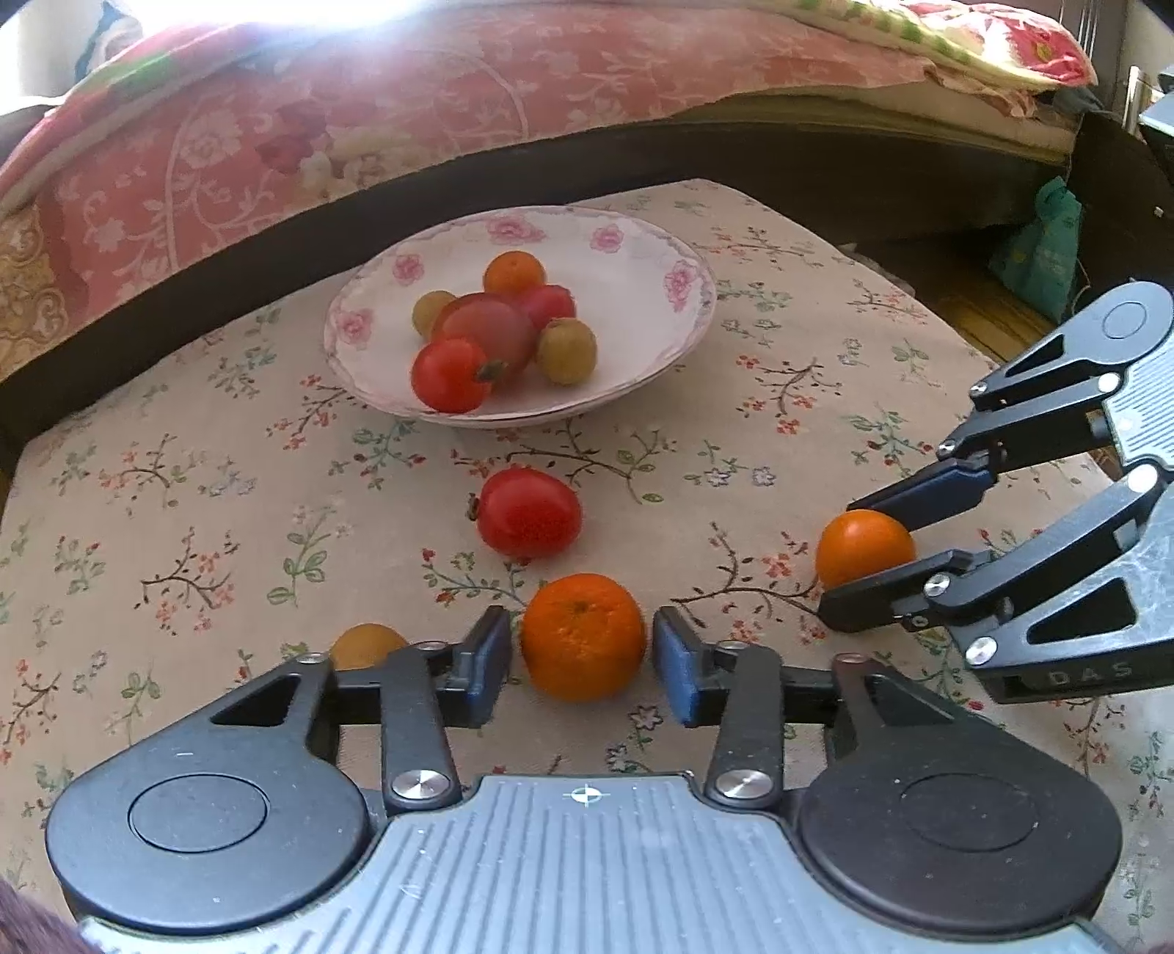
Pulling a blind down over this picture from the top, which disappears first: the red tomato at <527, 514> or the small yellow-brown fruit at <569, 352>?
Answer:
the small yellow-brown fruit
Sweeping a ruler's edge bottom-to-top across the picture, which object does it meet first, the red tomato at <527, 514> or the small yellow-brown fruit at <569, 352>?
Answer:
the red tomato
